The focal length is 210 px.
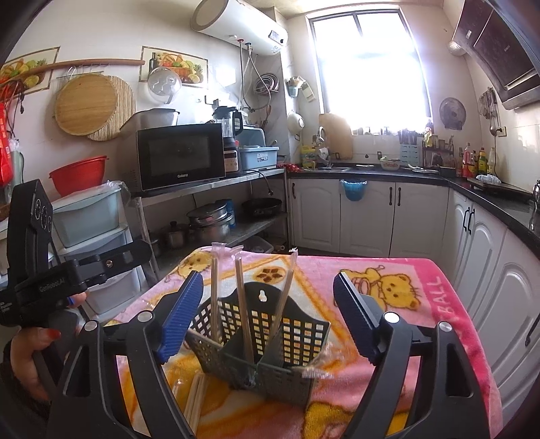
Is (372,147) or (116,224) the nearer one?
(116,224)

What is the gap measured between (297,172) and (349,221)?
0.55m

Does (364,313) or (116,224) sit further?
(116,224)

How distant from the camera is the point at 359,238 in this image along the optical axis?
145.8cm

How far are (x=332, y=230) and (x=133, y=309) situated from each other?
143.9 cm

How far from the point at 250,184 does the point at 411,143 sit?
154.6cm

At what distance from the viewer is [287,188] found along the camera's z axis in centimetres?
164.2

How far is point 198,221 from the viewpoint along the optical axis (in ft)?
3.41

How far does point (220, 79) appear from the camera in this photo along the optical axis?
136.6cm

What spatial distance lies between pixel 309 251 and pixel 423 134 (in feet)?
4.98

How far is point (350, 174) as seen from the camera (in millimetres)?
1347

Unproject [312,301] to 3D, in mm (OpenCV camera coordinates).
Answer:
(97, 172, 421)

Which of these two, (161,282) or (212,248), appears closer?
(161,282)

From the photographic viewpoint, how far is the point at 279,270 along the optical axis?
562mm

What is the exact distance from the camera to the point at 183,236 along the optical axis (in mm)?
1120

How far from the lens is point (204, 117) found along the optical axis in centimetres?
132.7

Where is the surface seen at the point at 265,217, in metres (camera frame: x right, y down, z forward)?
(-0.020, -0.031, 1.518)
